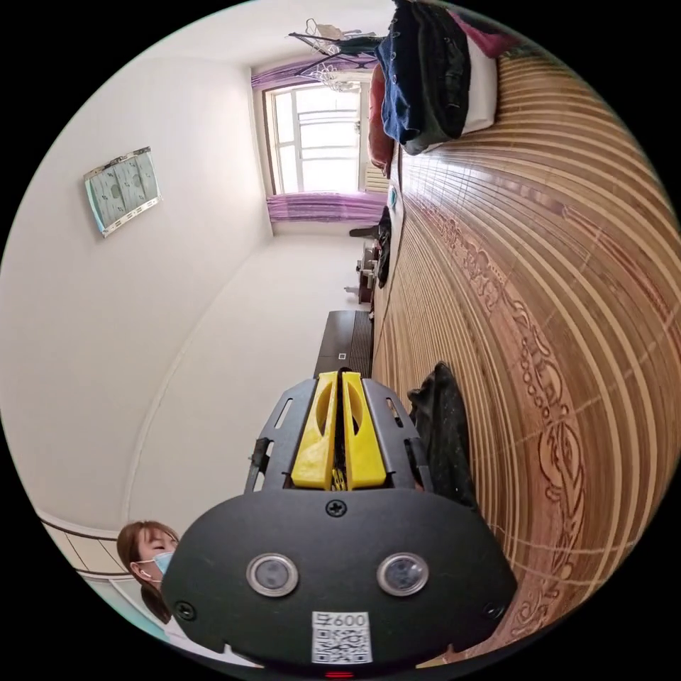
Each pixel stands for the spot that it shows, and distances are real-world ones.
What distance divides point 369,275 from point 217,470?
110.15 inches

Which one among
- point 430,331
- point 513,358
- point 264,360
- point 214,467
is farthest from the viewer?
point 264,360

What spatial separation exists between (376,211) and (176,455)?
4.94m

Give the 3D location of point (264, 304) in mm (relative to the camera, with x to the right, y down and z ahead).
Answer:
(-1073, -655, 2830)

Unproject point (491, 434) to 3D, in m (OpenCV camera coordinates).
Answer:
(0.180, 0.100, 0.181)

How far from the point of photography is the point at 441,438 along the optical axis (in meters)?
0.31

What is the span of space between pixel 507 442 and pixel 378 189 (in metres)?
4.36

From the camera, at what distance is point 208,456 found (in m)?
1.61

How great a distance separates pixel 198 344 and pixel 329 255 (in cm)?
272.1

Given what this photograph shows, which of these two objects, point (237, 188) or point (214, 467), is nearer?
point (214, 467)

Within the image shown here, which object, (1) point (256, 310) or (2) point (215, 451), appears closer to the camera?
(2) point (215, 451)

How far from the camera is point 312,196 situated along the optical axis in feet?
10.82

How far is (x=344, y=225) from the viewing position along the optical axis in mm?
3806

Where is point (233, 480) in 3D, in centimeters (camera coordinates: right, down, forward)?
(-98.2, 123.9, 150.6)

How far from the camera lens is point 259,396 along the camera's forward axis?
203.1 cm

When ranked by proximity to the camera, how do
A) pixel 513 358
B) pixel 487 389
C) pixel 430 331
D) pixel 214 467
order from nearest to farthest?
pixel 513 358 < pixel 487 389 < pixel 430 331 < pixel 214 467

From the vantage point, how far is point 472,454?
21.0cm

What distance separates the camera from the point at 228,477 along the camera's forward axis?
4.978 feet

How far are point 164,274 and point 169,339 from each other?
84.7 centimetres

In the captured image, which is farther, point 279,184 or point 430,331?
point 279,184

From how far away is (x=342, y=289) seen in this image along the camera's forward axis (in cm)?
297.0

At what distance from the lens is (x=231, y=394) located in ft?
6.67

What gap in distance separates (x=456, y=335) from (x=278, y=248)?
14.033 ft
